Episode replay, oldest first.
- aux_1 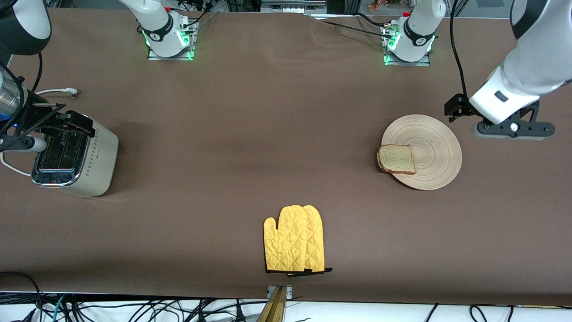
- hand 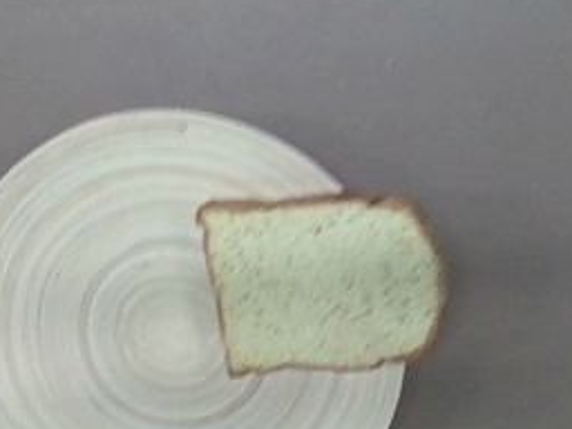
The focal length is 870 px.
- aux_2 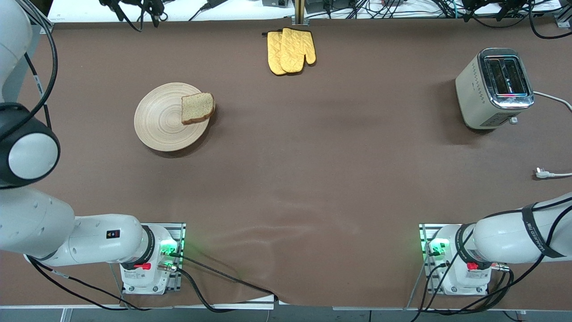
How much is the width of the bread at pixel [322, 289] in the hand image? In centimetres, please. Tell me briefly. Best guess: 14 centimeters.
